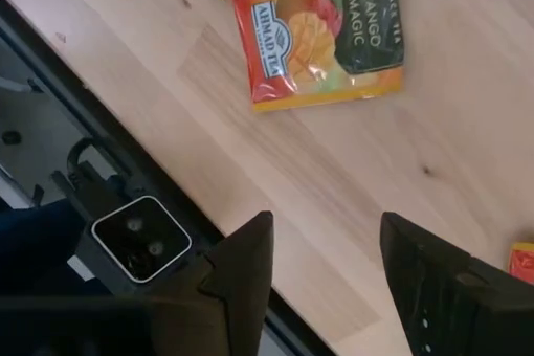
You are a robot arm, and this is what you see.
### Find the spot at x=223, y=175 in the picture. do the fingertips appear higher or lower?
lower

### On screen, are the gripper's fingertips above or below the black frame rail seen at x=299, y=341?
above

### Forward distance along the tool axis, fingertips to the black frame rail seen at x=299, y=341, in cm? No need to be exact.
about 7 cm

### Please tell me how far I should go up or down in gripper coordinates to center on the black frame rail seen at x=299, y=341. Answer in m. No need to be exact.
down: 0.12 m

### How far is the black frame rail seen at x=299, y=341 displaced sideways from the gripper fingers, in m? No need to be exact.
left: 0.01 m

